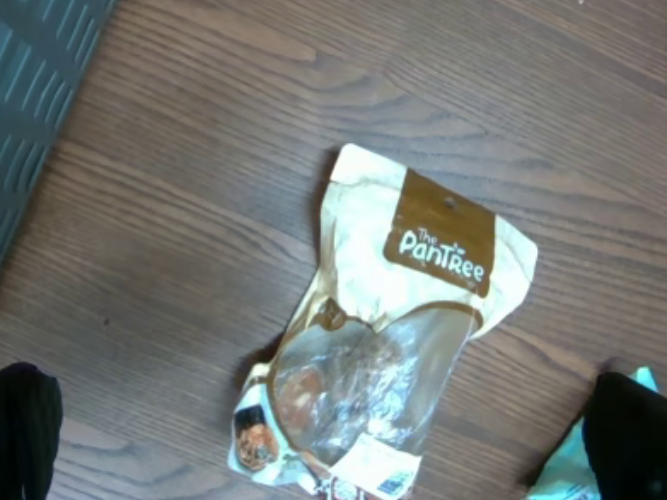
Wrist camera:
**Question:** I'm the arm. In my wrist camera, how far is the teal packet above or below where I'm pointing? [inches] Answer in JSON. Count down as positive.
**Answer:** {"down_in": 10.2}

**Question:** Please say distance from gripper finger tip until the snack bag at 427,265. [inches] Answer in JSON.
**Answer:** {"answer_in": 9.6}

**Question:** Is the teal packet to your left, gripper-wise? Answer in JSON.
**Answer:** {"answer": false}

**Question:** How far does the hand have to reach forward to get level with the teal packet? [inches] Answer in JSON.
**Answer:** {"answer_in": 7.1}

